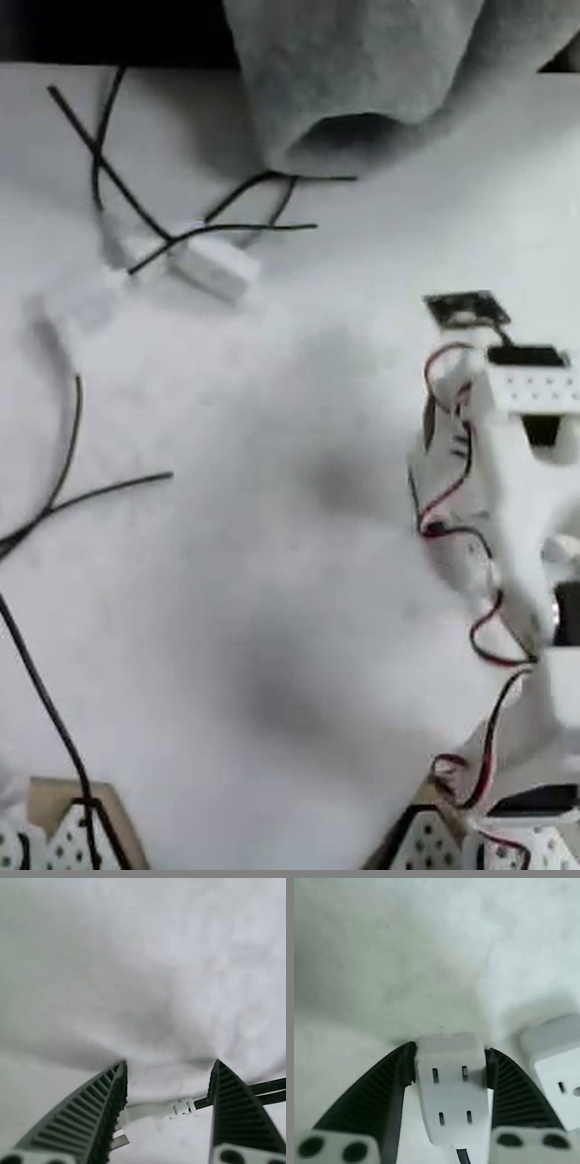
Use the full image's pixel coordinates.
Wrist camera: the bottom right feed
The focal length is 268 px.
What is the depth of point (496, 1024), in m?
0.126
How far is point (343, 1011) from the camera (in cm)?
12.6
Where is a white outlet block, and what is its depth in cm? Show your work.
Position in the image: (449, 1099)
Opposite edges: (449, 1035), (457, 1147)
Span in pixels = √((457 - 449)² + (1147 - 1035)²) = 112 px
Actual span ≈ 5.6 cm
Distance from the camera = focal length · actual span / span in pixels = 268 · 5.6 / 112 = 13.4 cm
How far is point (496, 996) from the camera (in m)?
0.120
